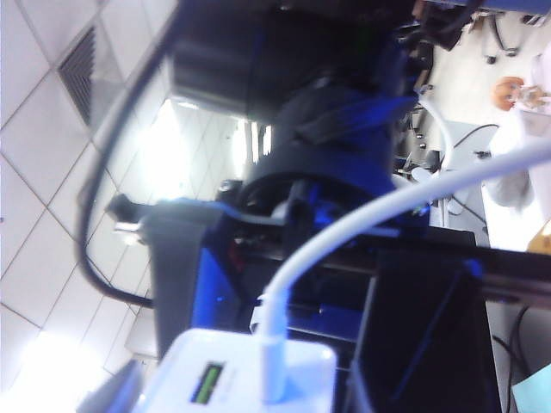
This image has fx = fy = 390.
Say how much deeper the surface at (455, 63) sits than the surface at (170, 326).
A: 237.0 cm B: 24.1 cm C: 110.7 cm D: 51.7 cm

A

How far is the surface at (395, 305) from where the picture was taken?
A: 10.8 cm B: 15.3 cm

A

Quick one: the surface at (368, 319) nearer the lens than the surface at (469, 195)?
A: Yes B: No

A

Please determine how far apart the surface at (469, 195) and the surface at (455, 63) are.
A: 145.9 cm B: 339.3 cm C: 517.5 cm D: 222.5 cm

D

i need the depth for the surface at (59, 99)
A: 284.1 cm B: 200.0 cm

B

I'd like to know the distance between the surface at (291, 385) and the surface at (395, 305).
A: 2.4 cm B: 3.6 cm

B

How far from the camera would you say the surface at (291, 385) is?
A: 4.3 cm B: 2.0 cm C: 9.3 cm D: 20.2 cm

C

